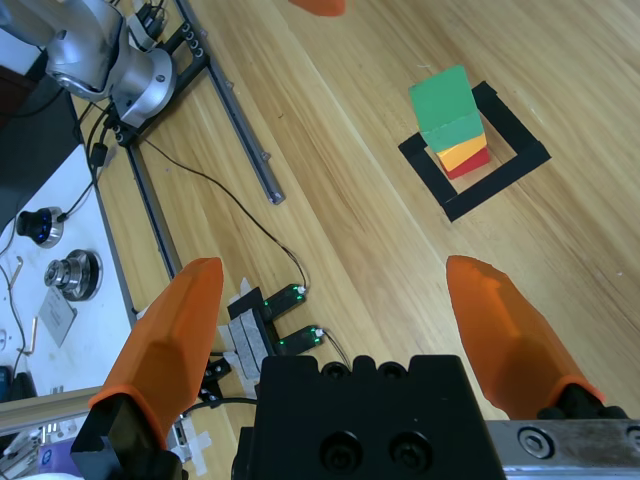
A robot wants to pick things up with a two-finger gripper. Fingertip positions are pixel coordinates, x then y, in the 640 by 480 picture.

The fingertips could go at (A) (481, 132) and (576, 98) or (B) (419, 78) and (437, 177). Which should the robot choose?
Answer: B

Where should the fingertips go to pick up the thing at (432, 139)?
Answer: [[412, 137], [492, 103]]

